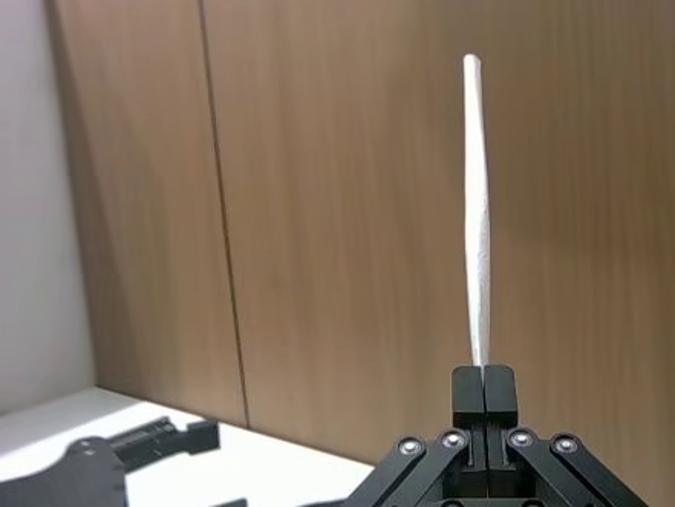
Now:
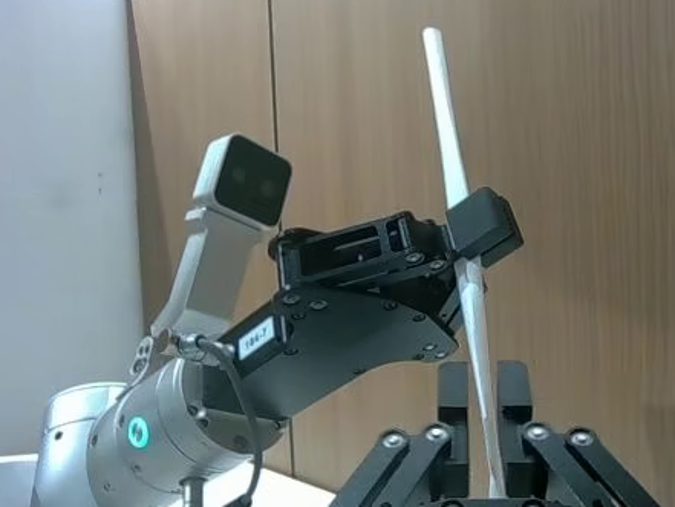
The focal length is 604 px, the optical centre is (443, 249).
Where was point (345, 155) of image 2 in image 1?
[281, 94]
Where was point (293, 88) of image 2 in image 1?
[223, 23]
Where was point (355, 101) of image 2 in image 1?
[290, 36]
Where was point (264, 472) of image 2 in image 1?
[221, 427]
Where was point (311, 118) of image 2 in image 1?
[244, 56]
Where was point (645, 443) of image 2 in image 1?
[591, 379]
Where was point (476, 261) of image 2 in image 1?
moved
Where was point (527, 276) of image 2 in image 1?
hidden
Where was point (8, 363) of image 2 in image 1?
out of view
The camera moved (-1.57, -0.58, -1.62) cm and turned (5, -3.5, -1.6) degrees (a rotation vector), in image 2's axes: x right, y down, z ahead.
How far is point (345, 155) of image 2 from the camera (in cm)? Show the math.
Match in image 1: (281, 94)
Lens distortion: small
With the camera's turn undone = (281, 94) rotated by (-5, 3.5, 1.6) degrees = (326, 147)
Shift in x = 326 − 345 = -19 px
Pixels from centre = 326 − 443 = -117 px
Depth = (focal length × move right − pixels from centre × move ahead) / shift = (604 × (-1.57) − (-117) × (-1.62)) / (-19) = (-948.28 − 189.54) / (-19) = -1137.82 / (-19) = 59.9 cm
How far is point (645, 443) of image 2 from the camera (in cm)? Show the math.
Match in image 1: (591, 379)
Lens distortion: small
With the camera's turn undone = (591, 379) rotated by (-5, 3.5, 1.6) degrees = (630, 443)
Shift in x = 630 − 645 = -15 px
Pixels from centre = 630 − 443 = 187 px
Depth = (focal length × move right − pixels from centre × move ahead) / shift = (604 × (-1.57) − 187 × (-1.62)) / (-15) = (-948.28 − (-302.94)) / (-15) = -645.34 / (-15) = 43.0 cm
